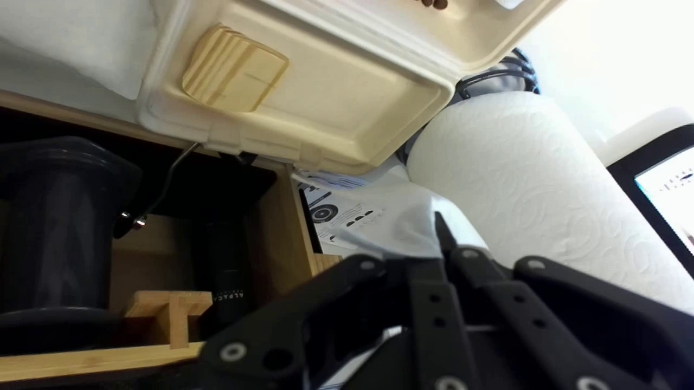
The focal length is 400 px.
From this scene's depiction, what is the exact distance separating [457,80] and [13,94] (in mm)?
329

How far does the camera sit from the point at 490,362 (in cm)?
8.5

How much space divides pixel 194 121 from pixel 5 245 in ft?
0.485

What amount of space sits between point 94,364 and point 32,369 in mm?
27

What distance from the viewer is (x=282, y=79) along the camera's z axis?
1.063 ft

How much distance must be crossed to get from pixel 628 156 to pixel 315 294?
0.724 metres

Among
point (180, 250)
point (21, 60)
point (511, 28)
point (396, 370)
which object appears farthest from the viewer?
point (180, 250)

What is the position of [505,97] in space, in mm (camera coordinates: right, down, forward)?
(141, -91, 361)

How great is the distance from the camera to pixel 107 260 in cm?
28.3

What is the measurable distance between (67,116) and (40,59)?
4.4 centimetres

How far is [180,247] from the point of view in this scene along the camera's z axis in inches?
15.77

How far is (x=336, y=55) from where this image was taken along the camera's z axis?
1.052 feet

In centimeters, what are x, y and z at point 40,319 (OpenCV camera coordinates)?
(-17.4, 6.9, 22.4)

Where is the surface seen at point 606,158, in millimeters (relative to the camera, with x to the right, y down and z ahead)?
(415, -63, 644)

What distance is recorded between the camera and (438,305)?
94 mm

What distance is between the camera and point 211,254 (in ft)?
1.161

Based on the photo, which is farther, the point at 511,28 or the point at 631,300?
the point at 511,28

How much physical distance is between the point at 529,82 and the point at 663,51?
0.195 metres

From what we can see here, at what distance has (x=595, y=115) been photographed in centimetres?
52.5

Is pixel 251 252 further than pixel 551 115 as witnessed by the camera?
Yes

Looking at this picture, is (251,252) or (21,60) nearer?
(21,60)

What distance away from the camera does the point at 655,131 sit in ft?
1.997

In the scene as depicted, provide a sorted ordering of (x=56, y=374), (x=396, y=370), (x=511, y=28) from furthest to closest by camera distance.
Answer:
(x=511, y=28), (x=56, y=374), (x=396, y=370)
